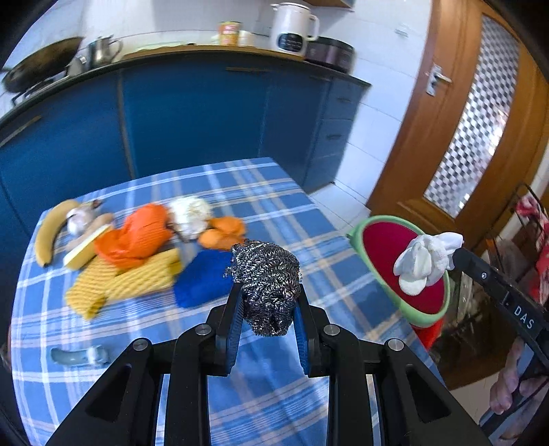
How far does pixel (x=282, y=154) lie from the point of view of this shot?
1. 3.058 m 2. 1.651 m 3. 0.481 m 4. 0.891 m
4.
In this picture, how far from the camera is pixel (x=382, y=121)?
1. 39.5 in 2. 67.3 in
1.
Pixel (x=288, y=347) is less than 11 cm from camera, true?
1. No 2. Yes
1.
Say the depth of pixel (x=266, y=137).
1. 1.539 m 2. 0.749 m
2.
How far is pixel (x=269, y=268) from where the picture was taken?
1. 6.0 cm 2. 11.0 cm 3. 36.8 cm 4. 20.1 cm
2.
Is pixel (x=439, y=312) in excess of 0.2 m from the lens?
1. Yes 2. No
1.
